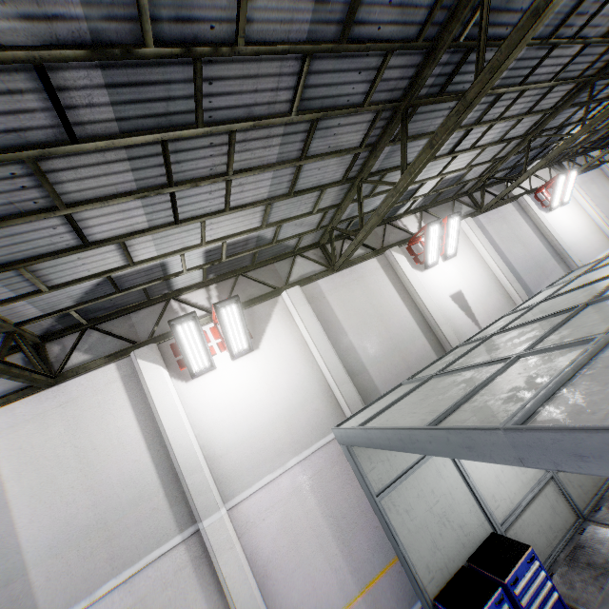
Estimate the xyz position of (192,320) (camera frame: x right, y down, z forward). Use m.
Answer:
(-2.45, 0.34, 6.67)

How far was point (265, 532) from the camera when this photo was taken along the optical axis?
21.5 ft

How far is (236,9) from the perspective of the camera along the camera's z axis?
10.1ft

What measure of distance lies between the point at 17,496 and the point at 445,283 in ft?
40.1

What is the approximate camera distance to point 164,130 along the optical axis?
3.81 metres

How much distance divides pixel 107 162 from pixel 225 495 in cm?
658

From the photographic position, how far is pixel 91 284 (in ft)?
19.5

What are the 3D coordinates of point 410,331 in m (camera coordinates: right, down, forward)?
(3.30, 0.84, 9.48)

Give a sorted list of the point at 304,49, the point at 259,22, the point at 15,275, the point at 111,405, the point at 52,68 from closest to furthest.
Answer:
the point at 52,68 → the point at 259,22 → the point at 304,49 → the point at 15,275 → the point at 111,405

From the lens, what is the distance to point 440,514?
19.0ft

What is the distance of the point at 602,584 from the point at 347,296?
753 cm

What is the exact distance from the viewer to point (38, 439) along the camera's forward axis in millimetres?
6074

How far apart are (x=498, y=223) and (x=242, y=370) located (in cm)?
1196

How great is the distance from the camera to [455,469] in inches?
244

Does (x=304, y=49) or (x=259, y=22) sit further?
(x=304, y=49)

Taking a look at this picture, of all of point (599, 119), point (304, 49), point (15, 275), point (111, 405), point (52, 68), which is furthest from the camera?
point (599, 119)

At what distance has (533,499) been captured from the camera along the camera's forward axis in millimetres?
6449

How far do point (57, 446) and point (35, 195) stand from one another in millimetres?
5077

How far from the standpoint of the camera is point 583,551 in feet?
19.4

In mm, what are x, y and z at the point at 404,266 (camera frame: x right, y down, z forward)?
(3320, -1243, 10070)

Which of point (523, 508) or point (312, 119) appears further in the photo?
point (523, 508)

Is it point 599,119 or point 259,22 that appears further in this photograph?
point 599,119

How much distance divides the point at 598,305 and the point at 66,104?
7.41m
